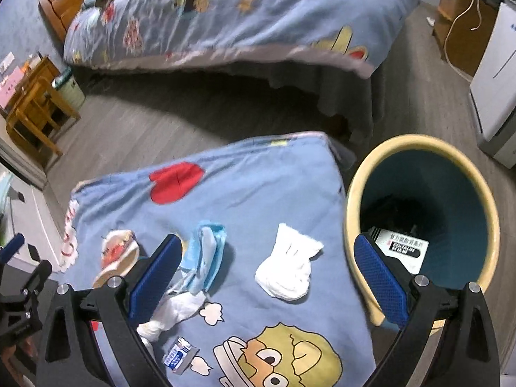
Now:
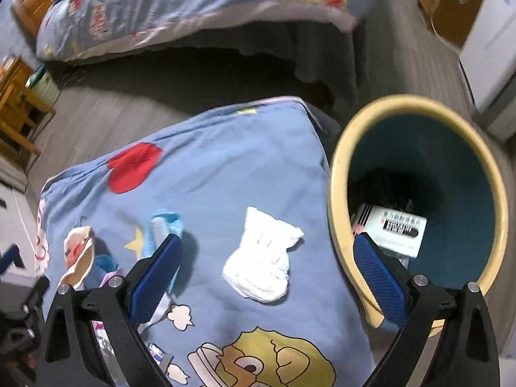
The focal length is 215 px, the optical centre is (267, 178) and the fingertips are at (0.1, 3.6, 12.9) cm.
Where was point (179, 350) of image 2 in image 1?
[206, 344]
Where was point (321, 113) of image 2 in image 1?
[341, 146]
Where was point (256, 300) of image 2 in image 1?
[282, 298]
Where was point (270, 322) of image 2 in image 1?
[291, 318]
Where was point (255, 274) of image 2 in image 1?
[283, 277]
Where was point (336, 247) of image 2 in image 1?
[348, 257]
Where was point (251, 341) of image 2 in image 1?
[273, 335]
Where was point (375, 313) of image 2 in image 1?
[377, 313]
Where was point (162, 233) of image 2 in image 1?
[209, 240]
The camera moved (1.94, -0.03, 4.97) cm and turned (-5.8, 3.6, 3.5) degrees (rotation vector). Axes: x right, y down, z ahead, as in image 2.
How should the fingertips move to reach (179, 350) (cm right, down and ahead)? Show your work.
Same point in image 1: (206, 344)
Lens distortion: too large to triangulate
Depth ~ 15.8 cm
Right of the camera ~ -9.4 cm
Down from the camera ~ 18.4 cm
Offset = (right, down, depth) - fingertips = (-9.4, 18.4, 15.8) - (0.1, 3.6, 12.9) = (-9.5, 14.8, 2.9) cm
If I closed now, would that point be between the fingertips? no
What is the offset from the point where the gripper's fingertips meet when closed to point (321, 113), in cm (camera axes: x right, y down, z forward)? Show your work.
Same point in image 1: (341, 146)
Lens distortion: small
Corrected for the turn = (341, 146) rotated by (5.8, -3.6, -3.5) degrees = (325, 120)
Parallax in y = 120 - 113 = 7 px, too small to triangulate
Depth ~ 33.8 cm
Right of the camera ~ 9.0 cm
Down from the camera ~ -10.8 cm
Offset = (right, down, depth) - fingertips = (9.0, -10.8, 33.8) - (0.1, 3.6, 12.9) = (8.9, -14.4, 20.9) cm
If I closed now, would that point be between the fingertips? no
